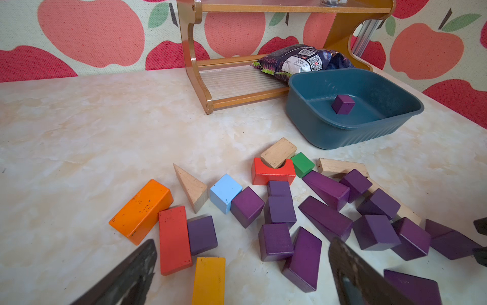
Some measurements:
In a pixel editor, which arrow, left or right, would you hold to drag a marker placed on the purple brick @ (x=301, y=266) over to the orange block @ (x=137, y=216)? left
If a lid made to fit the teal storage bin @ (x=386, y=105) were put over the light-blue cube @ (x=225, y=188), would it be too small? no
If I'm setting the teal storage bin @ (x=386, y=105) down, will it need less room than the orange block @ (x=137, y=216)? no
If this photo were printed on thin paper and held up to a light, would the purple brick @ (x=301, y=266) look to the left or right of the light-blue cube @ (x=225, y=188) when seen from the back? left
